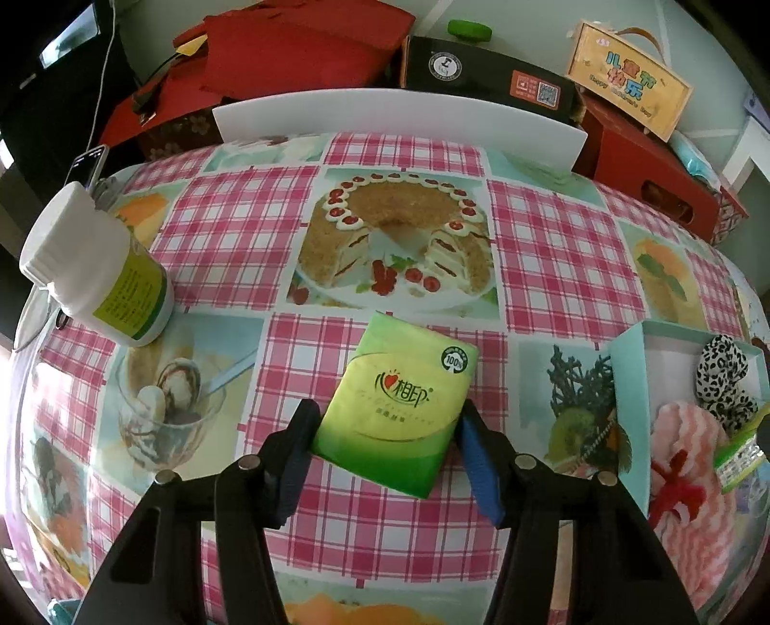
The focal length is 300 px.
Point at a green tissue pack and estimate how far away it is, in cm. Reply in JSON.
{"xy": [389, 421], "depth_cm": 10.1}
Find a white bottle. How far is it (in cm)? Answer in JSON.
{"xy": [134, 298], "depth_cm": 11.3}
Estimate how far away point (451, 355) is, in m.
0.11
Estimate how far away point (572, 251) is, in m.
0.17
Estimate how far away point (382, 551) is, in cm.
10.1
